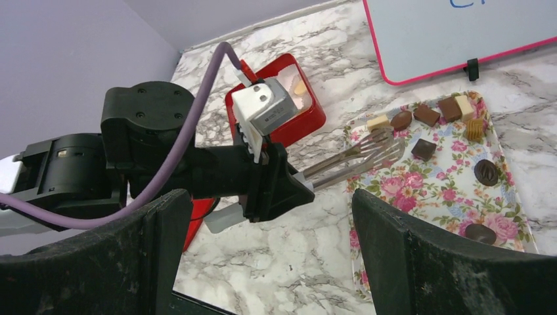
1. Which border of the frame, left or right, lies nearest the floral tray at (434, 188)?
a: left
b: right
b
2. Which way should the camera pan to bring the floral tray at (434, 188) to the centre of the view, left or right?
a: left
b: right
b
